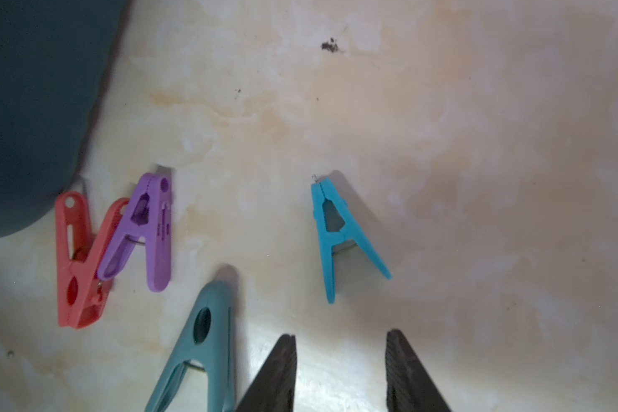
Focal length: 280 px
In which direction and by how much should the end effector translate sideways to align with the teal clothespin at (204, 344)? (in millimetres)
Left 59 mm
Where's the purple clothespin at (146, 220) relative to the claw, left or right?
Left
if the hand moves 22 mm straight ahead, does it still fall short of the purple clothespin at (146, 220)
Yes
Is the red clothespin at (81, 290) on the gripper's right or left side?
Left
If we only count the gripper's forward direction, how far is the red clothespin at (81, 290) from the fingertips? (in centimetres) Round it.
3 cm
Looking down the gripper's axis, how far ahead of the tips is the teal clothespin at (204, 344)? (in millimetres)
16 mm
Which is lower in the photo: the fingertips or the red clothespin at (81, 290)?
The fingertips
